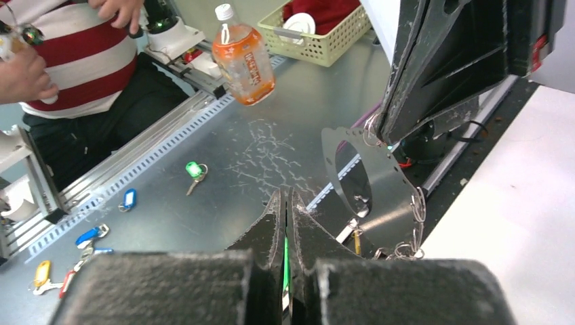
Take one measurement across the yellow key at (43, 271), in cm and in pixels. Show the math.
Physical span ≈ 4.5 cm
Edge pixels: (39, 287), (46, 261)
Span in the image = √((46 − 39)² + (287 − 261)²) = 27 px
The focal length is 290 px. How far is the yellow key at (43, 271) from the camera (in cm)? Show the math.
Depth = focal length × physical span ÷ span in the image = 290 × 4.5 ÷ 27 = 48.3 cm
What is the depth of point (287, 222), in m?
0.10
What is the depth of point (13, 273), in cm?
52.0
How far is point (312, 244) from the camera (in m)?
0.08
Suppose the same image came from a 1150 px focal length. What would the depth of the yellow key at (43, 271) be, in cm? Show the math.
Depth = focal length × physical span ÷ span in the image = 1150 × 4.5 ÷ 27 = 191.7 cm
